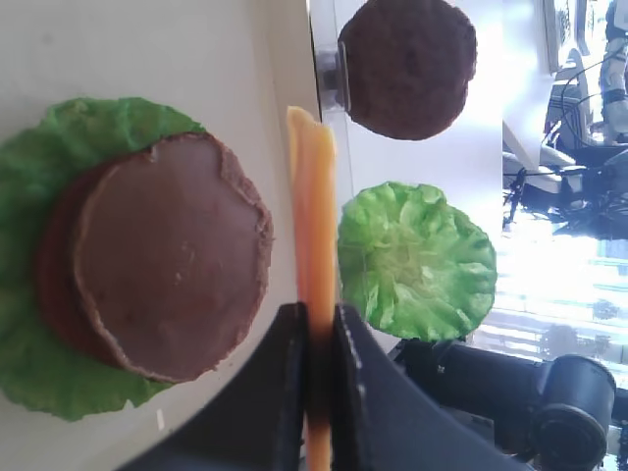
How far away from the viewer does the surface at (24, 109) sit? Use cm. Digits only. 17.4
Compare the surface at (17, 70) with the surface at (351, 440): which one is closer to the camera? surface at (351, 440)
What's the distance between the surface at (24, 109) and the surface at (351, 440)? Use cm. Digits only. 16.4
Find the distance between the surface at (595, 52) and the surface at (389, 444). Use cm. Digits only. 174.9
What's the depth to the surface at (253, 265)? Use cm. Digits only. 20.6
Order the surface at (389, 444) and the surface at (78, 276) by distance to the camera: which is closest? surface at (389, 444)
Tell me how far into the scene the surface at (595, 52) sits, measured from the camera. Use cm. Digits only. 149.5
how far is the surface at (78, 276) from the surface at (17, 70) in real life
Use cm. Digits only. 8.1
